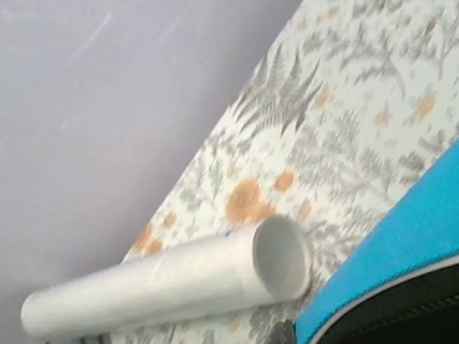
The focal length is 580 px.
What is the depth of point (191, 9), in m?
0.58
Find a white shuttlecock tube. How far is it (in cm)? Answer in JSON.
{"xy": [256, 265], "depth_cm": 42.2}
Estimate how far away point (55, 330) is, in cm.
62.8
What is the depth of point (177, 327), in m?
0.56
